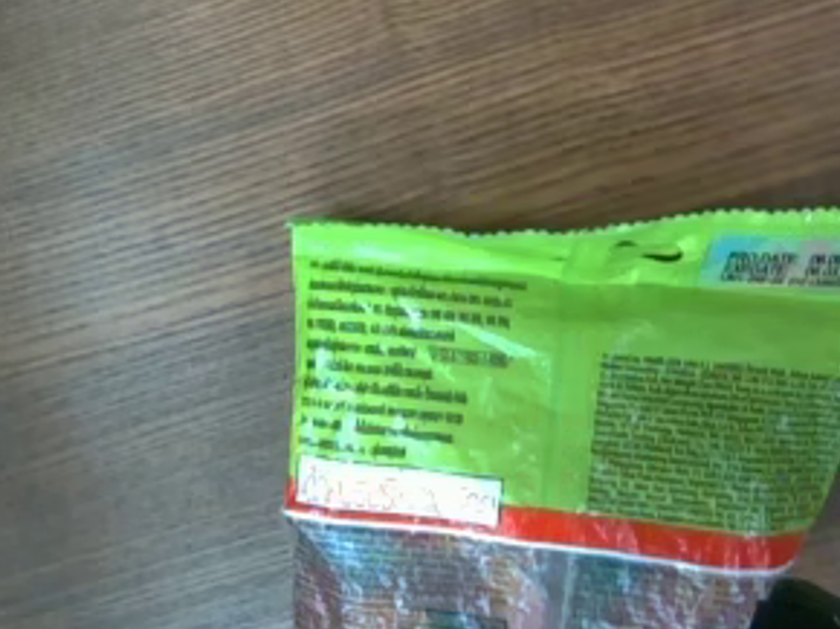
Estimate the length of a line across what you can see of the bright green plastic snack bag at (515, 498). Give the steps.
Physical size ≈ 12.4 cm
Edge pixels: (291, 484), (815, 518)
Size in pixels = √((815 - 291)² + (518 - 484)²) = 525 px
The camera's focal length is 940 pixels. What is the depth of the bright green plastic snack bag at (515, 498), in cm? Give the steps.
Distance = focal length · physical size / size in pixels = 940 · 12.4 / 525 = 22.2 cm
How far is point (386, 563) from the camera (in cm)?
23.3
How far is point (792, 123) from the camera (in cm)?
23.3
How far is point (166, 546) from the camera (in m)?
0.270
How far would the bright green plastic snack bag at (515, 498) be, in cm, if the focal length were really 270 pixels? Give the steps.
Distance = focal length · physical size / size in pixels = 270 · 12.4 / 525 = 6.4 cm
